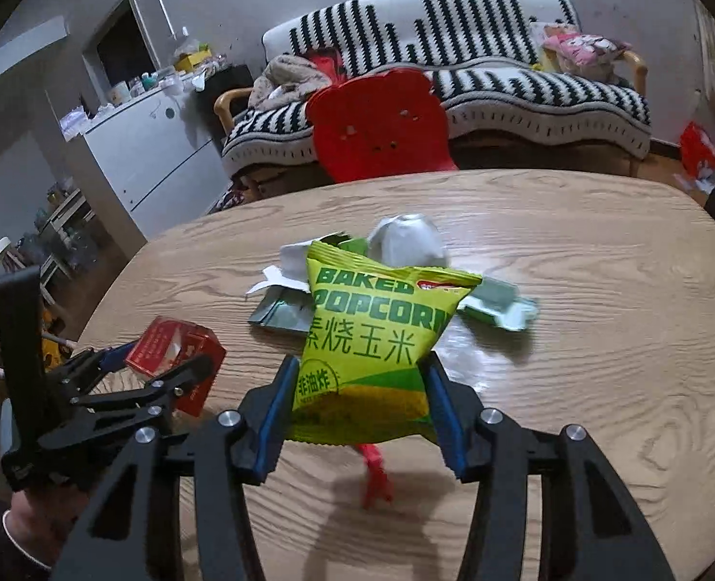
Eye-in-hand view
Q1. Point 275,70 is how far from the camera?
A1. About 1075 millimetres

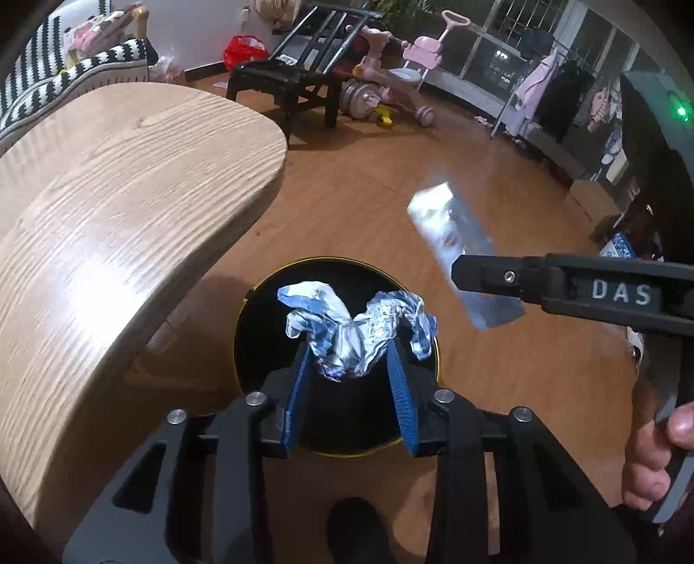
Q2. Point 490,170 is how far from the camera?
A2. About 1362 millimetres

